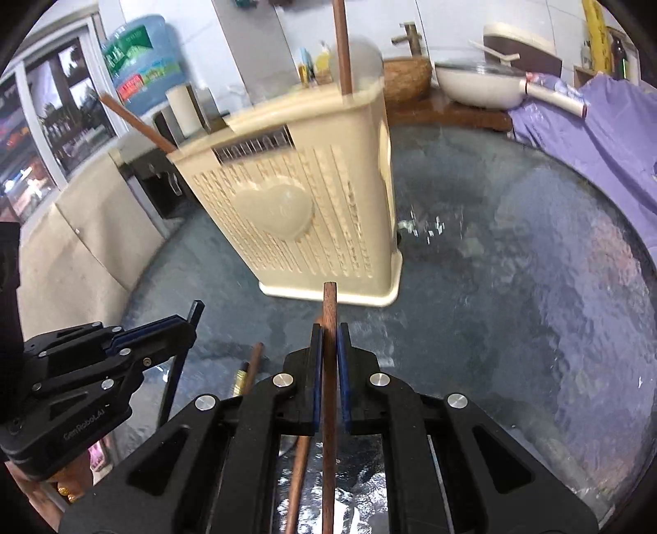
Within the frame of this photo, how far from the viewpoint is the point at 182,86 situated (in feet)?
1.67

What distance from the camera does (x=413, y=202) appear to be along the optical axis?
0.28m

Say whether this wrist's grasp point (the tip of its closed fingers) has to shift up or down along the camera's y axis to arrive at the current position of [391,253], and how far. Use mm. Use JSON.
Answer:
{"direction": "up", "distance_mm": 45}

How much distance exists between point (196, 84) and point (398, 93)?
73.5cm

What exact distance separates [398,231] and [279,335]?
15.8 cm

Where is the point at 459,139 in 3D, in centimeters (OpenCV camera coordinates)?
(24.8, -23.7, 38.8)

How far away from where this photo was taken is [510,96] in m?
0.41

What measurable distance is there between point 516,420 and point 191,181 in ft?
0.91

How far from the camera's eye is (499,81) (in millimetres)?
387

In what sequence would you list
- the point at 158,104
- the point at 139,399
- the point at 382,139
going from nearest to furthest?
the point at 382,139
the point at 139,399
the point at 158,104

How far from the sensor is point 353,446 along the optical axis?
0.435ft

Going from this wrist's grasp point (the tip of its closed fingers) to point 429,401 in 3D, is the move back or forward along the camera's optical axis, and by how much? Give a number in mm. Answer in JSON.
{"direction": "back", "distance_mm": 61}

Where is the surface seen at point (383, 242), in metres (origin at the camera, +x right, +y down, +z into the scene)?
(0.035, -0.014, 0.157)

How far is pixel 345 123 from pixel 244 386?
0.633 feet

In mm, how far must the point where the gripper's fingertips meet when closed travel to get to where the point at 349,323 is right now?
72

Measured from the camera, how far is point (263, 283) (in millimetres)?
239

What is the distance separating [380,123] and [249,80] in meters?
0.86

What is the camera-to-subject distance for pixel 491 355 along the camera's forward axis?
145mm

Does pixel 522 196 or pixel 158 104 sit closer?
pixel 522 196

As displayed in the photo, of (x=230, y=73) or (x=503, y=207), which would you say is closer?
(x=503, y=207)

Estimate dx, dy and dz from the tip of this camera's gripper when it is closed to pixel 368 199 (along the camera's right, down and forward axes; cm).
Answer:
(2.0, -7.1, 0.0)

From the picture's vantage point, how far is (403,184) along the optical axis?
318 millimetres

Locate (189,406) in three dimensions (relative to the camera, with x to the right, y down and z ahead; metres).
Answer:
(-0.043, 0.044, 0.060)

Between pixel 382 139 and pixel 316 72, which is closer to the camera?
pixel 382 139

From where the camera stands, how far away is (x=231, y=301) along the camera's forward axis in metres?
0.25

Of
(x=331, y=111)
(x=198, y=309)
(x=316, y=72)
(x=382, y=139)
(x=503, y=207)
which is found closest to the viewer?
(x=331, y=111)

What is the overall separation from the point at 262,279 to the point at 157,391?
0.548 feet
